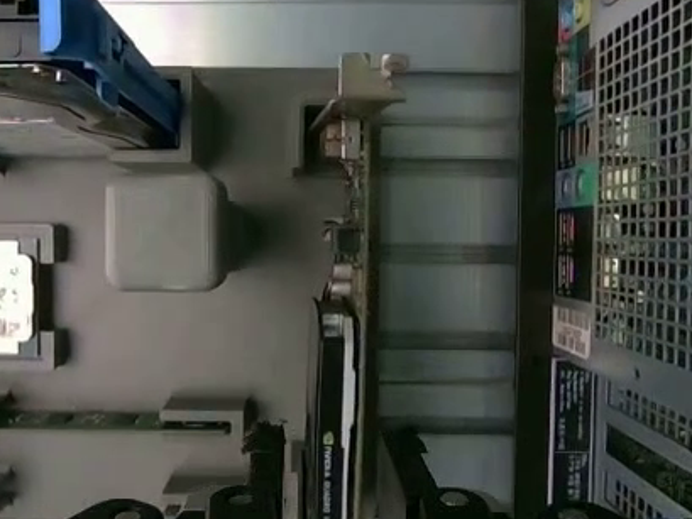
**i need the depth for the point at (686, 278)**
The point at (686, 278) sits about 19.8 centimeters away.

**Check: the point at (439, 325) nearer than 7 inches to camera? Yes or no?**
no

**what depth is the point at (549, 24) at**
Roughly 29.1 centimeters from the viewpoint.

